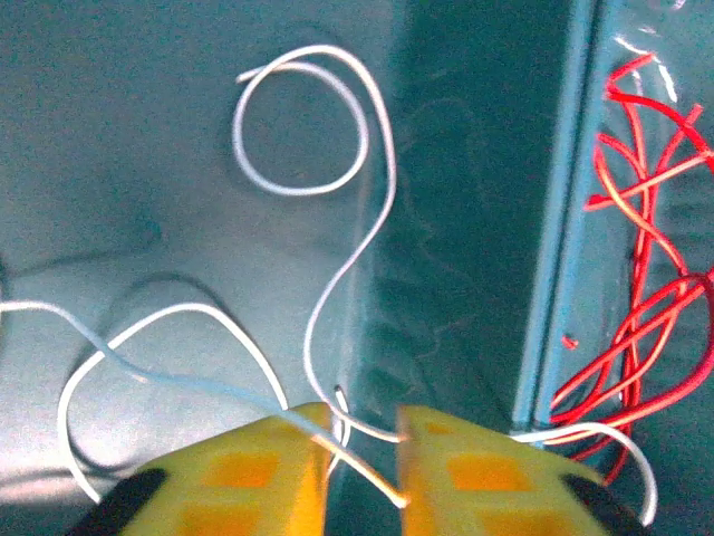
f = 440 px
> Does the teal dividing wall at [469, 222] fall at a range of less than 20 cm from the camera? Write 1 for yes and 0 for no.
1
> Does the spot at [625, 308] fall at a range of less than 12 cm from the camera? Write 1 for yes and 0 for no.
0
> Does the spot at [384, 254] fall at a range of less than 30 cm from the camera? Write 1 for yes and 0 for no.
1
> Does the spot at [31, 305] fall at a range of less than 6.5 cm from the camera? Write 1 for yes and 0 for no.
0
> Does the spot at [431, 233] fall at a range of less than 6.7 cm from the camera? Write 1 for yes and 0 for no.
0
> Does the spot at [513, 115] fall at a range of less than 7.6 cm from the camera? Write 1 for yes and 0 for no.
0
